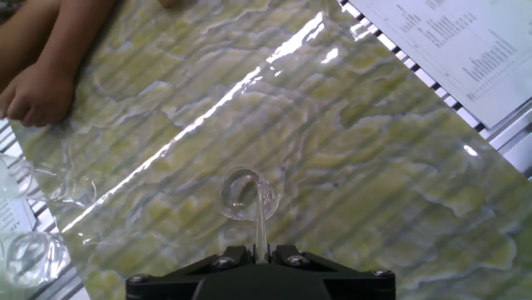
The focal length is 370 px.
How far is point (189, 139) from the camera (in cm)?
61.6
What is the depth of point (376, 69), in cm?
55.7
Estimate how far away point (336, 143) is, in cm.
54.7
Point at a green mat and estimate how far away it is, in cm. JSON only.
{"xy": [366, 167], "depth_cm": 52.6}
